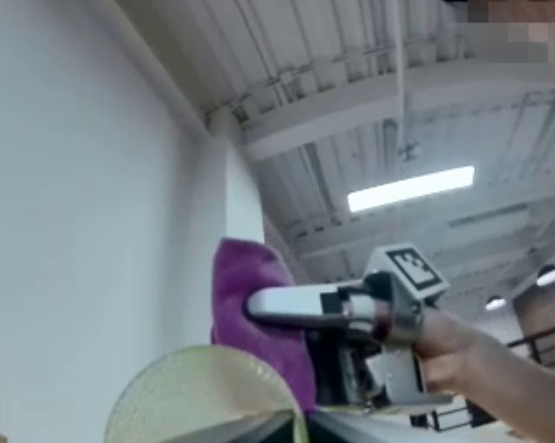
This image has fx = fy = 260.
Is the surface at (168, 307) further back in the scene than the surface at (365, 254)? No
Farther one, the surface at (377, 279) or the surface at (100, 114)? The surface at (100, 114)
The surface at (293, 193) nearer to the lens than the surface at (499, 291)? Yes
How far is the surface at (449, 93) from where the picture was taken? 1.65 m
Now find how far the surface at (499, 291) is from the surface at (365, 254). 2.82 m
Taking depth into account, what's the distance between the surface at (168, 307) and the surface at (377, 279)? 1.03 m
